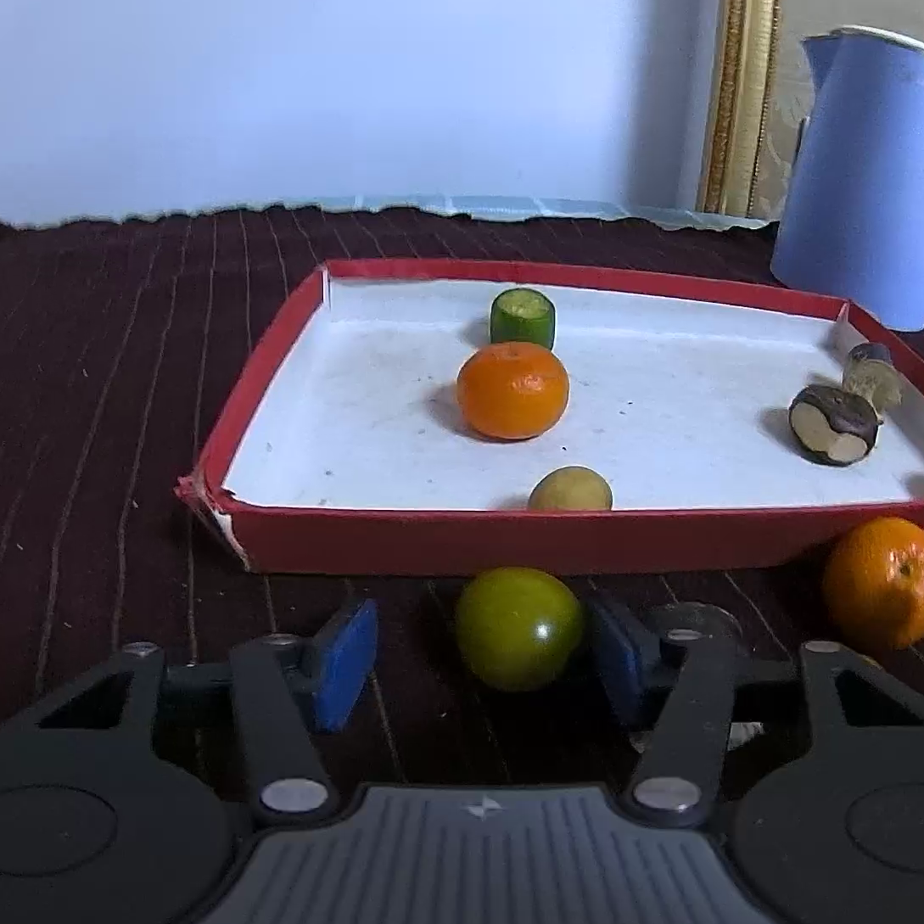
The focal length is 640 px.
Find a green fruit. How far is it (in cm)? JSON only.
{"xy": [519, 620], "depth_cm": 13.5}
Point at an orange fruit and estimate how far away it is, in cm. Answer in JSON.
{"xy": [510, 387], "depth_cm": 23.9}
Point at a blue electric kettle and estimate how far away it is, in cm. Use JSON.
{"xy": [868, 222], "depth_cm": 39.1}
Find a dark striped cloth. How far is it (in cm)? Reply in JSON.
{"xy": [1, 525], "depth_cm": 18.9}
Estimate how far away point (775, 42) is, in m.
0.61
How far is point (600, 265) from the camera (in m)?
0.45
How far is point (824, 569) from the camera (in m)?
0.18
